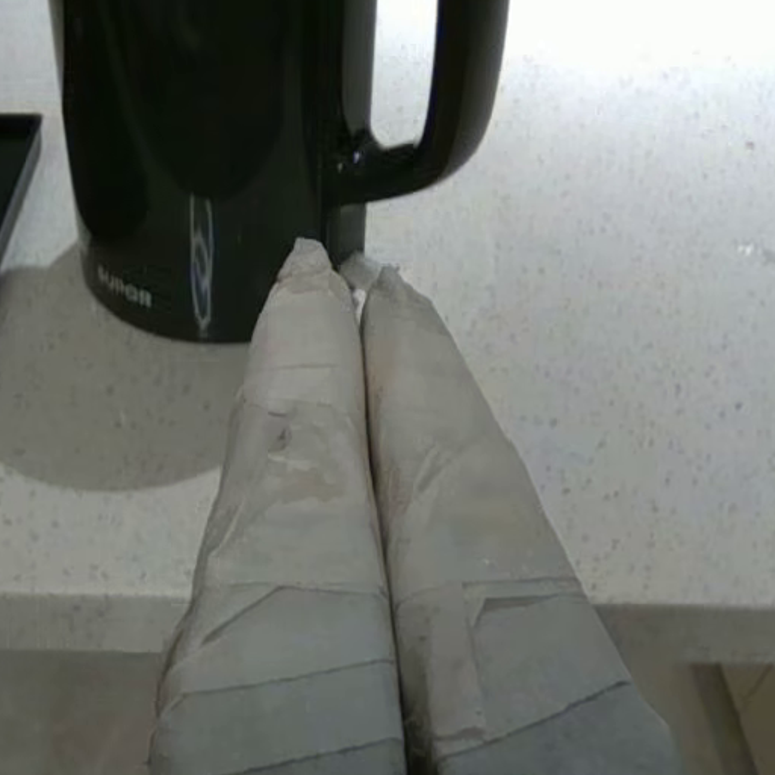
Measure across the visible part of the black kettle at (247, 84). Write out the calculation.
Actual size ≈ 16.6 cm
Endpoints: (61, 84), (495, 84)
Apparent size = 495 - 61 = 434 px
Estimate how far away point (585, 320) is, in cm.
44.5
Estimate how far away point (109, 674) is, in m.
1.242
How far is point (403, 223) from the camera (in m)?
0.497
